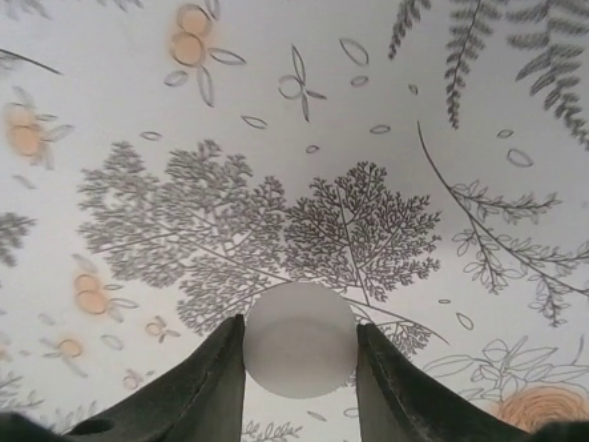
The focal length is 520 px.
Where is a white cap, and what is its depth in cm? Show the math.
Pixel: (299, 328)
Opposite edges: (300, 282), (300, 398)
Apparent size = 398 - 282 = 116 px
Actual size ~ 3.3 cm
Distance from the camera = focal length * actual size / apparent size = 520 * 3.3 / 116 = 14.8 cm
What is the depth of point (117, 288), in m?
0.19
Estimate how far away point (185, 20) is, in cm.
14.8
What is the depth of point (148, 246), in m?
0.18
